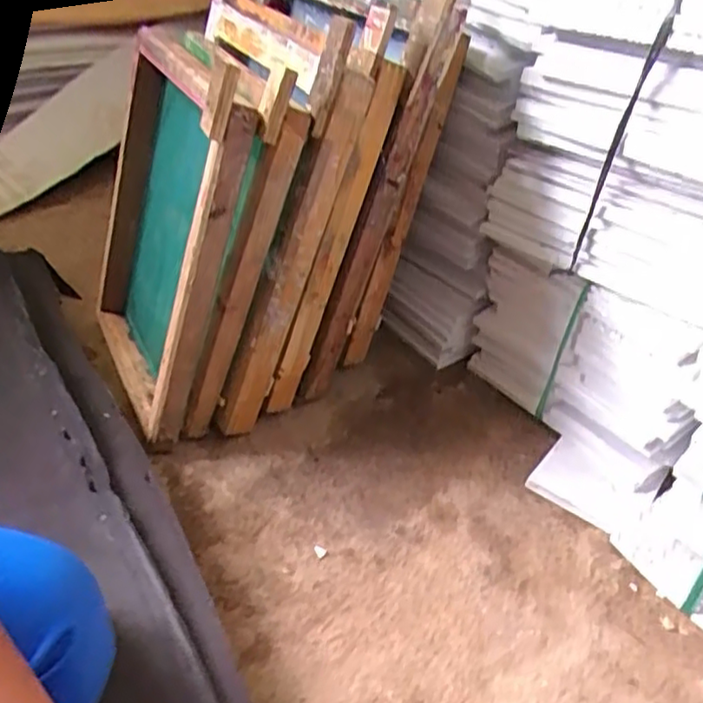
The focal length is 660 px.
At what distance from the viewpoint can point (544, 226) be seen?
66.3 centimetres

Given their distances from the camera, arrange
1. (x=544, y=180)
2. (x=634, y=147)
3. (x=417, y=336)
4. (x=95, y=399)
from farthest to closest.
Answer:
(x=417, y=336) → (x=95, y=399) → (x=544, y=180) → (x=634, y=147)

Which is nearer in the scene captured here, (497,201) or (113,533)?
(113,533)

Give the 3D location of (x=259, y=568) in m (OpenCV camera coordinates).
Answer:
(-0.091, 0.213, 0.643)

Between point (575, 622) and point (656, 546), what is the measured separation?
10.3 centimetres

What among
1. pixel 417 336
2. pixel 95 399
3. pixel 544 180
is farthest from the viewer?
pixel 417 336

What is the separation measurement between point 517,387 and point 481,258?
0.166 metres

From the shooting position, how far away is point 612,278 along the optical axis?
24.50 inches

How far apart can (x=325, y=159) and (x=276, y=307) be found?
16.0cm

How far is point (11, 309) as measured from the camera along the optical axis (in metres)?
0.793

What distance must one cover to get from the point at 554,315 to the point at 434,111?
0.259 meters

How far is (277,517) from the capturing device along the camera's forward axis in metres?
0.685

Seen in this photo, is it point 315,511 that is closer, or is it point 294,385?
point 315,511

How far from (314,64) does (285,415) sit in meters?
0.401

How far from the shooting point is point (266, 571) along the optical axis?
63.8 centimetres

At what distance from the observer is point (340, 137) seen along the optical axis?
0.610 metres

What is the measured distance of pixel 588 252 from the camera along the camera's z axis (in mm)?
637

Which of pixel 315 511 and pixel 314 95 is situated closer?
pixel 314 95

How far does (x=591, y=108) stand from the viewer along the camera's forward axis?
0.586m

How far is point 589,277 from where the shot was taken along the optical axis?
0.644 metres

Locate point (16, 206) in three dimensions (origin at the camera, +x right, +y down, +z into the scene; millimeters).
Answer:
(-546, -235, 1066)

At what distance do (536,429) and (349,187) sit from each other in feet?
1.203

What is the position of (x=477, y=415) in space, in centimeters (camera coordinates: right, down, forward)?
(16.2, 8.2, 83.9)
